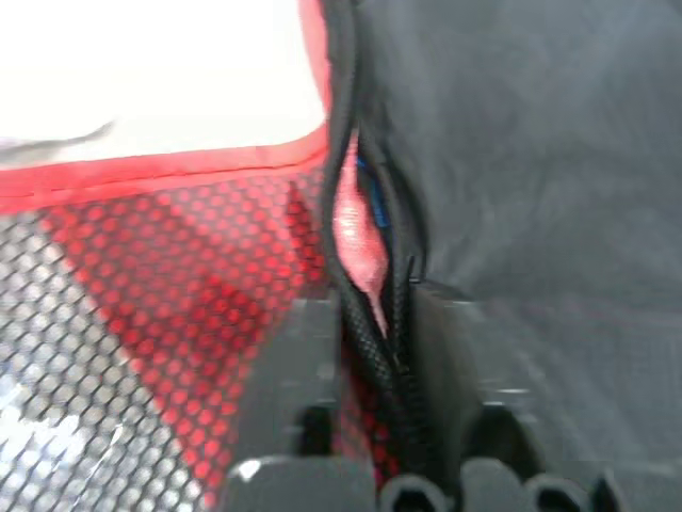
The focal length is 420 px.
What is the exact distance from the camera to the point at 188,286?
98mm

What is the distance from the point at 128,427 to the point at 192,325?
2.4cm

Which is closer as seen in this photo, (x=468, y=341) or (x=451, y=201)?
(x=468, y=341)

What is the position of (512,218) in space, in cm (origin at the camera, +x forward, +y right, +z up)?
(11.5, 4.7, 1.1)

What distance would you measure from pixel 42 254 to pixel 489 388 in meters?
0.101

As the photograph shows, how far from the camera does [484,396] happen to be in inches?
2.46

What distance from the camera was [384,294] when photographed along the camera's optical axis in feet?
0.316

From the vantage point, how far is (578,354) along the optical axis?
0.103m

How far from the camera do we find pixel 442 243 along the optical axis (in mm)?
107

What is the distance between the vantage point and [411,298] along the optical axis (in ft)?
0.301

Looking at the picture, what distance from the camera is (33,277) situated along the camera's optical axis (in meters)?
0.093

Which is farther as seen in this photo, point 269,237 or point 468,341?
point 269,237

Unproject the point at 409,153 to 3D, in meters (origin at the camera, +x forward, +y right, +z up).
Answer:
(0.116, 0.019, 0.029)

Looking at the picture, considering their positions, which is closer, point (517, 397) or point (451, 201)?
point (517, 397)

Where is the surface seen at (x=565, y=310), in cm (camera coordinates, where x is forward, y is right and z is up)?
(10.7, 5.8, -1.4)

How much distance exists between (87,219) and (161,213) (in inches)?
0.69

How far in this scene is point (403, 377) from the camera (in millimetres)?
89

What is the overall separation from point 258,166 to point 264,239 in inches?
1.01

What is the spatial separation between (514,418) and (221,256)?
0.074m

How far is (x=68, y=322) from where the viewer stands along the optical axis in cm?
9.1

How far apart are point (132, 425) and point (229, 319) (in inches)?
1.13
